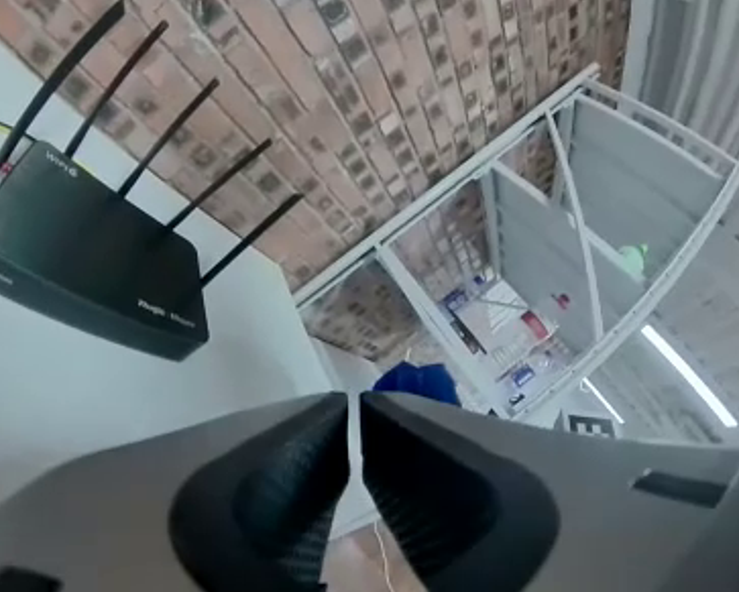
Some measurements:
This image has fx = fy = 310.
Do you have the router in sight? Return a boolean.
true
